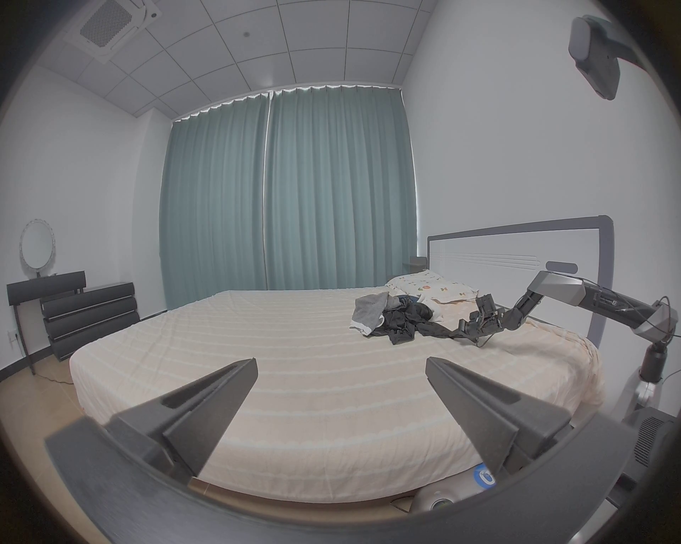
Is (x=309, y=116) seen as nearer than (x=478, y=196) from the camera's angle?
No

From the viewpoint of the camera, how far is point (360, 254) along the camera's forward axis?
199.4cm

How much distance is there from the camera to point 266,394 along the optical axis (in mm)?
384

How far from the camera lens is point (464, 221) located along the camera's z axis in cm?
112.4

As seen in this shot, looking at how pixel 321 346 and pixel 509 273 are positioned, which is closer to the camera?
pixel 321 346

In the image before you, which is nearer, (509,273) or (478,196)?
(509,273)

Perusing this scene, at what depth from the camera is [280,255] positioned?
1.974m

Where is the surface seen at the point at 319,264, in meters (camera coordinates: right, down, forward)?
(-0.223, -0.083, 1.993)

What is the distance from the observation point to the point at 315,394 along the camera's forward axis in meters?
0.396

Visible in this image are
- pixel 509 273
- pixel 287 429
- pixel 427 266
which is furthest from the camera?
pixel 427 266

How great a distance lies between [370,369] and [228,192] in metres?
2.315

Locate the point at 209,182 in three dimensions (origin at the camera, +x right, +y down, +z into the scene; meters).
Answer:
(-1.611, -1.106, 1.843)

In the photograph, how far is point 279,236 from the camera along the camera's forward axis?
1951mm

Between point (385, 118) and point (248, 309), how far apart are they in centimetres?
251.5

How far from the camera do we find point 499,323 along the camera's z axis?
1.415ft

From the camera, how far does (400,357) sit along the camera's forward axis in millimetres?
535

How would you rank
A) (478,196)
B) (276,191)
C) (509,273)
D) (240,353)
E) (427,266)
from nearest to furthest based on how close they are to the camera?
(240,353) → (509,273) → (478,196) → (427,266) → (276,191)

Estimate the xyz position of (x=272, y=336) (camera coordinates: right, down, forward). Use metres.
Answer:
(-0.276, 0.268, 0.710)

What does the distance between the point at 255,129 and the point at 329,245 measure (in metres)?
1.731

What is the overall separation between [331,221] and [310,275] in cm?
63.8

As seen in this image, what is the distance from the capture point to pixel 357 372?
47.8 centimetres

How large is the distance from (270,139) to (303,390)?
244.5 centimetres

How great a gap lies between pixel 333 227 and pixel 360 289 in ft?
2.531
